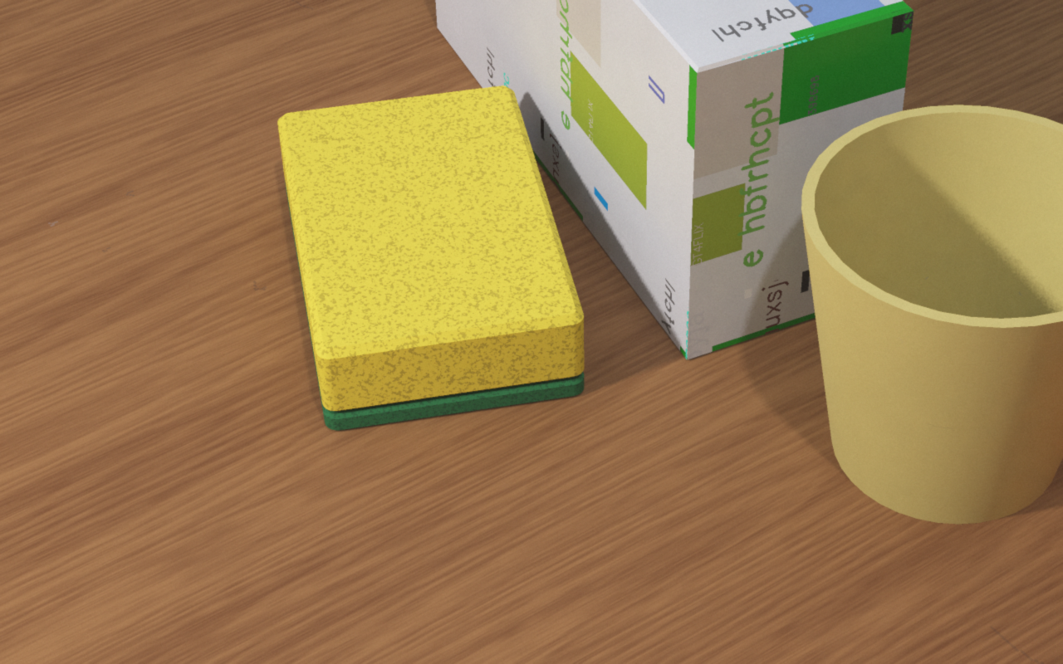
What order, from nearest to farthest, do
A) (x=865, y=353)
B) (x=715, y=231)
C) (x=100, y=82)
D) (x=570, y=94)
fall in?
1. (x=865, y=353)
2. (x=715, y=231)
3. (x=570, y=94)
4. (x=100, y=82)

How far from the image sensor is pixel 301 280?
0.597 m

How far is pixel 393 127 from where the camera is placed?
0.610m

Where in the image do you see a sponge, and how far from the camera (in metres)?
[428, 259], 0.567 metres

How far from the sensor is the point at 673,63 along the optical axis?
0.525 metres

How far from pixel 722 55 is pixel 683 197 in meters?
0.043

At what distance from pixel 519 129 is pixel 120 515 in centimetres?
15.8

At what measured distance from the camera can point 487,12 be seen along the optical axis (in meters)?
0.644

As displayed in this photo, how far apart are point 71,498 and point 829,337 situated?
0.635ft

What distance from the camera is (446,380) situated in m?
0.554

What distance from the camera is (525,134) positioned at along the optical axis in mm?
608

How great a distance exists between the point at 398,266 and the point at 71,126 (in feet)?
0.493

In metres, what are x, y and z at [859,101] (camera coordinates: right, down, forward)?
(0.083, -0.058, 0.543)

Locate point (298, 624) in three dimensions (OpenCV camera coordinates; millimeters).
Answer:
(-55, 69, 511)

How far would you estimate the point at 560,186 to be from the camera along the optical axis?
2.063 ft

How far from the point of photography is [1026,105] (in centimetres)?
65.8

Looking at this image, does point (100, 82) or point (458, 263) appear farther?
point (100, 82)

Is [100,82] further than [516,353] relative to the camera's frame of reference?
Yes
